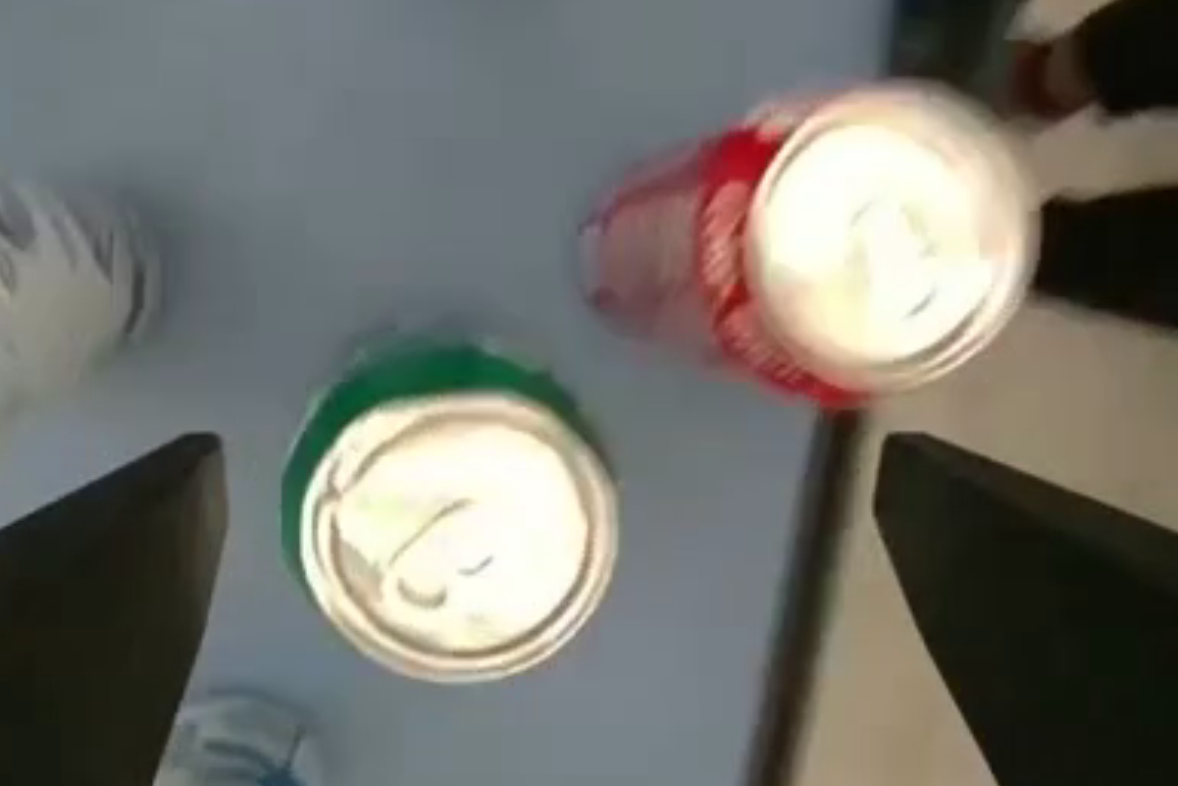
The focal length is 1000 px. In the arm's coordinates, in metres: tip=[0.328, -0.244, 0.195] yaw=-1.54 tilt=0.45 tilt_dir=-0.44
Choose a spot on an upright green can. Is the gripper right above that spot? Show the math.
Upright green can: pixel (454, 524)
Where the gripper would land: (442, 434)
Gap right in the image ≈ 0.002 m
Gap up in the image ≈ -0.015 m
Image right, in the arm's axes = (cos(yaw), sin(yaw)) = (cos(-1.54), sin(-1.54)) = (0.031, -1.000)
Image up, in the arm's axes = (-sin(yaw), cos(yaw)) = (1.000, 0.031)
Move = gap right × image right + gap up × image up = 0.002 × (0.031, -1.000) + (-0.015) × (1.000, 0.031) = (-0.015, -0.002) m
Target = tip + move = (0.328, -0.244) + (-0.015, -0.002) = (0.313, -0.246) m
Distance to move = √((-0.015)² + (-0.002)²) = 0.015 m
Lined up (within 0.02 m)? 0.015 < 0.02, so yes
